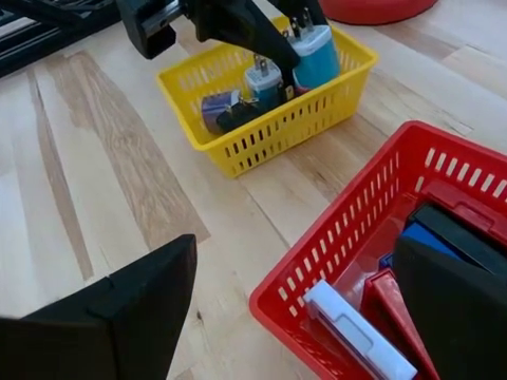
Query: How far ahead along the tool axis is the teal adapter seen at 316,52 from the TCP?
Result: ~16.3cm.
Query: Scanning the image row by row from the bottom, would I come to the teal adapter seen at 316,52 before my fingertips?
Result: No.
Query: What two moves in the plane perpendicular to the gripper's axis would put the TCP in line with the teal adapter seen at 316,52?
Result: Right: 2.6cm, up: 6.3cm.
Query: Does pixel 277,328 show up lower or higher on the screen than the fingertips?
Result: Lower.
